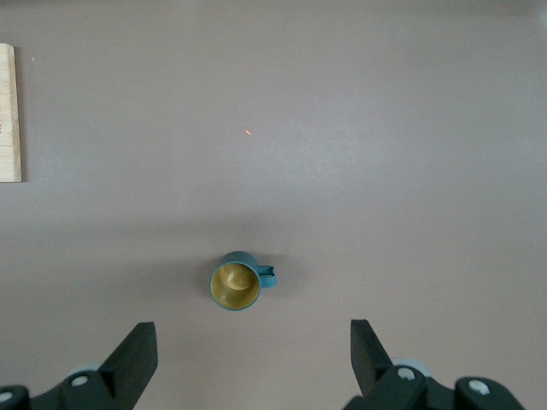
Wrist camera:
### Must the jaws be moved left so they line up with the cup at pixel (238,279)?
yes

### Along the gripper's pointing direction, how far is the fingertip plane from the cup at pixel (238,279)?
41.9 cm

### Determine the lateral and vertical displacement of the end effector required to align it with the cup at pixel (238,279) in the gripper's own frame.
left by 5.3 cm, down by 12.1 cm

